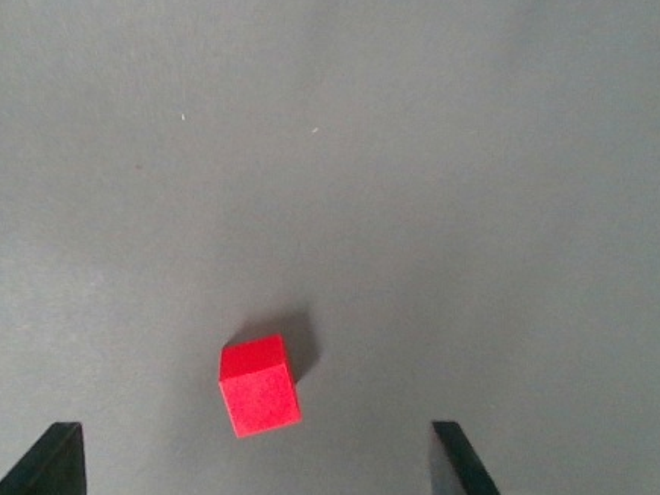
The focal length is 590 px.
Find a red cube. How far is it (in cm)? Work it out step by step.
Position in the image: (257, 384)
Edges: (246, 344), (268, 428)
Size in pixels = sqrt((268 - 246)**2 + (428 - 344)**2) = 87 px
Physical size ~ 4.5 cm
Distance from the camera = focal length * physical size / size in pixels = 590 * 4.5 / 87 = 30.5 cm
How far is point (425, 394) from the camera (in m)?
0.344
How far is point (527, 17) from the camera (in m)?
0.297
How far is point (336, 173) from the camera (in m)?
0.308
